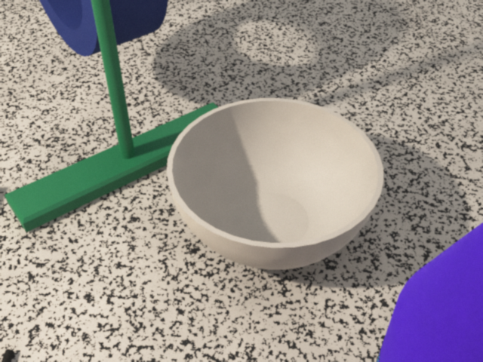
- Find the distance between the bowl seen at (274,181) and the camera.
- 386 mm.
- Depth to the surface at (327,154), please.
- 374 mm.
- Is the surface at (453,142) set back farther from the camera than the surface at (344,203)? Answer yes or no.
- Yes.
- Estimate, in the real 3D scene, the distance from the bowl seen at (274,181) to the surface at (409,305).
- 234 mm.
- What distance separates the surface at (318,4) from the camera?
- 564 mm.
- depth check: the surface at (239,96) vs the surface at (409,305), which is farther
- The surface at (239,96).
- From the camera, how far is the surface at (441,267)?
- 148 mm.
